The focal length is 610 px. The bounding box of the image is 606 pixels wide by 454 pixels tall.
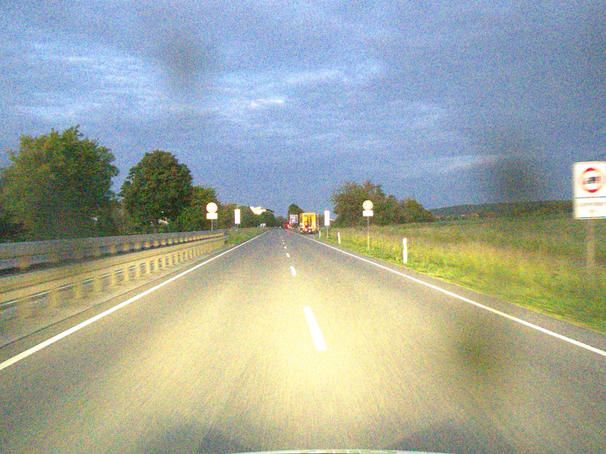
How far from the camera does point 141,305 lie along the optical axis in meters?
11.8

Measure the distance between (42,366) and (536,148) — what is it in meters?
11.8

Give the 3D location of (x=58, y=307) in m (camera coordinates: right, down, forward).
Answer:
(-4.43, 1.39, 11.18)

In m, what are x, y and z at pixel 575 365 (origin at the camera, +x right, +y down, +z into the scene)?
(3.06, 1.48, 6.81)

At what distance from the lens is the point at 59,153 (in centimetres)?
5151

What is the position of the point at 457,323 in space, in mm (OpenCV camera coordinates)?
(2475, 1476, 9730)

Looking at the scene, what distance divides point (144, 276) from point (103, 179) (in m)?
48.6

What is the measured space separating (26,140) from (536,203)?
4682 cm

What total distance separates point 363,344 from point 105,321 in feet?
14.4

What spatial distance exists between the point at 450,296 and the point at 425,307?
205 centimetres

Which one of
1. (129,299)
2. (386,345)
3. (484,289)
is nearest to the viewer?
(386,345)

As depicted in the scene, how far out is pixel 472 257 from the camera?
22104mm

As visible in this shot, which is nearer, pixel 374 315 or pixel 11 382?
pixel 11 382

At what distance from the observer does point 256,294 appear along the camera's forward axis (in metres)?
13.9

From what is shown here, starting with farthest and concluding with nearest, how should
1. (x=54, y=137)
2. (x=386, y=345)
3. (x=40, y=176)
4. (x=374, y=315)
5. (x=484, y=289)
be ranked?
(x=54, y=137), (x=40, y=176), (x=484, y=289), (x=374, y=315), (x=386, y=345)

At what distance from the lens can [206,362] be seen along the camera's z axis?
22.5ft

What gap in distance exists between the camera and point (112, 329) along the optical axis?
9023mm

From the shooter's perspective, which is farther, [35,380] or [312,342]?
[312,342]

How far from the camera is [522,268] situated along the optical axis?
17.5 metres

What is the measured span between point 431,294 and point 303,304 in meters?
3.52

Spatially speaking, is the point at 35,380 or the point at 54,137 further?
the point at 54,137

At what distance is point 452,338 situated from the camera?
27.6ft

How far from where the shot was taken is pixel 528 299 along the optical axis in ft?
42.0
